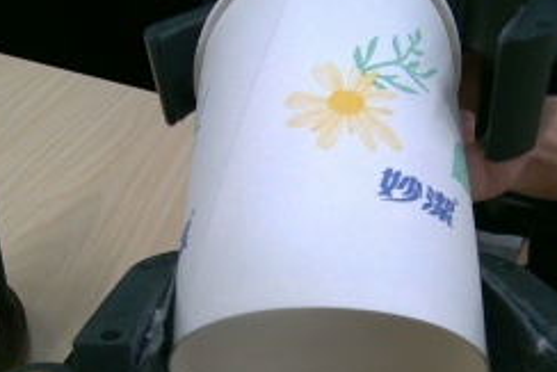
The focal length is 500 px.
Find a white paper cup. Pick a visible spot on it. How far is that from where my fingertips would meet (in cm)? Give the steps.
Where the fingertips would meet: at (316, 288), depth ~ 11.4 cm
White paper cup: at (329, 332), depth ~ 6.5 cm
Ahead = object depth - fingertip depth = 6.5 - 11.4 = -4.9 cm
Right of the fingertips ~ -0.2 cm
Down from the fingertips ~ 0.3 cm
Straight-line distance = sqrt(ahead**2 + right**2 + down**2) = sqrt((-4.9)**2 + (-0.2)**2 + 0.3**2) = 4.9 cm
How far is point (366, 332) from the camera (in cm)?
6.4
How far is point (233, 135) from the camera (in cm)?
7.9
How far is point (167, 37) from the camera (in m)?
0.122
